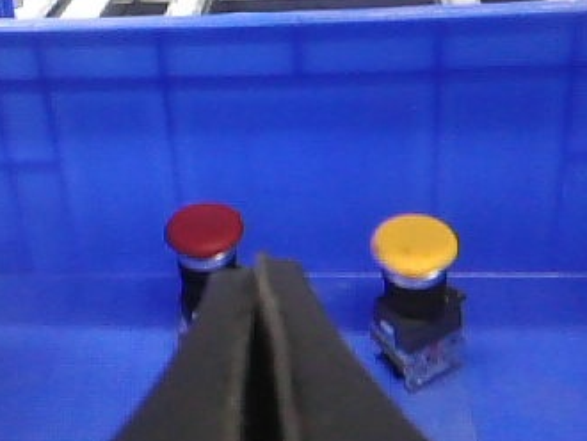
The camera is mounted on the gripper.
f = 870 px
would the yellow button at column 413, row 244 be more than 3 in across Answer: no
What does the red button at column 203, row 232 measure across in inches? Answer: 1.4
